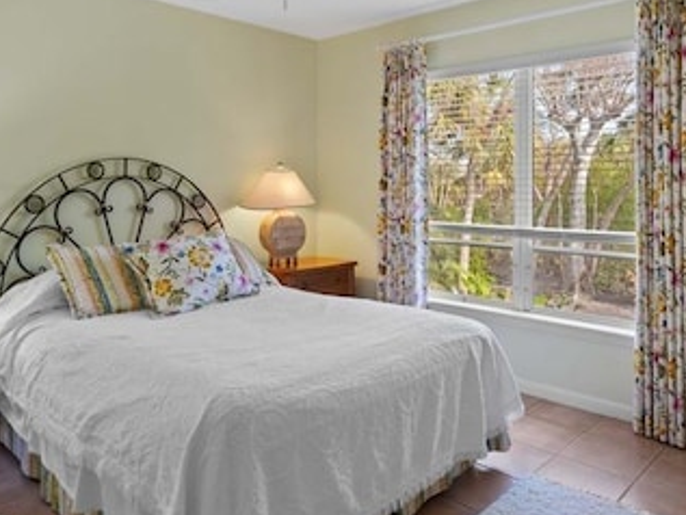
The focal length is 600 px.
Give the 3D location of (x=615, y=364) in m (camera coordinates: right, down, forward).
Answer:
(1.52, 0.57, 3.50)

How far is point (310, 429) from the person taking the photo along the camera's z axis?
1.94 m

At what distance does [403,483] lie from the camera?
2297 millimetres

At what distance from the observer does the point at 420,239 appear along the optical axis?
13.7 ft

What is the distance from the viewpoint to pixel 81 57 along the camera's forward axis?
11.0 feet

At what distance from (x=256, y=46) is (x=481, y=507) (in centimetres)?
331

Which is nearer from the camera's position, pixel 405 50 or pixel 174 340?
pixel 174 340

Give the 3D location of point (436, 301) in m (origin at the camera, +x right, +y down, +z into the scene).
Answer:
(0.64, 0.28, 4.29)

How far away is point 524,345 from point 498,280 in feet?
1.43

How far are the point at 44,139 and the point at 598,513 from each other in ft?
10.7

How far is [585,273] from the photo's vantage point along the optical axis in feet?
11.9

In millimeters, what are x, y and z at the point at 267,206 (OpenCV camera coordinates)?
(-538, -375, 4133)

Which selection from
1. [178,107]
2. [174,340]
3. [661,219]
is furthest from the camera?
[178,107]

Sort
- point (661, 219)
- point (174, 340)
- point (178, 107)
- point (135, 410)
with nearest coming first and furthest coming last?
point (135, 410), point (174, 340), point (661, 219), point (178, 107)

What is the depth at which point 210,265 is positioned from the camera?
10.5 ft

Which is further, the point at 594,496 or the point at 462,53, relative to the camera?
the point at 462,53

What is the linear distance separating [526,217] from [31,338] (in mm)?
2851

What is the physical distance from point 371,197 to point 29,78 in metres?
2.43

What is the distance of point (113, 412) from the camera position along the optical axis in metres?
2.09

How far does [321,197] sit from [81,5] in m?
2.29

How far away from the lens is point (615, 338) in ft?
11.4

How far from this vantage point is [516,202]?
12.5ft

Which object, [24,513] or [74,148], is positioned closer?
[24,513]
